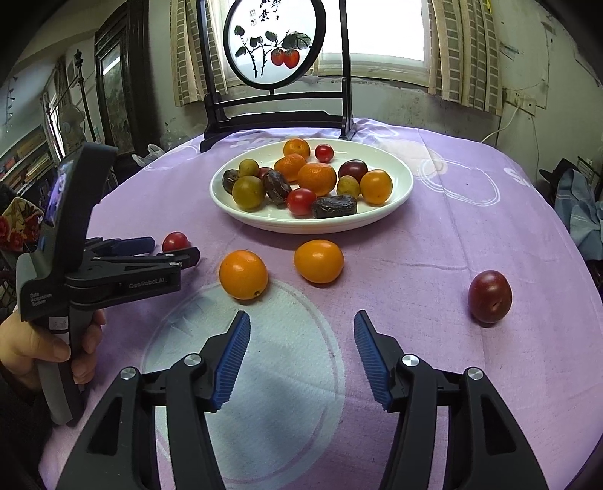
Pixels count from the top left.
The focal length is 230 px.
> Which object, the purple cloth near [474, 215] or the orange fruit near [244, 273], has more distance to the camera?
The purple cloth.
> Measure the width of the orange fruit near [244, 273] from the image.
1.6in.
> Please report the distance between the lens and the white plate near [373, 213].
7.5in.
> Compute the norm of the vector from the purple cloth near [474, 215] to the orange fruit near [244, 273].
11.0in.
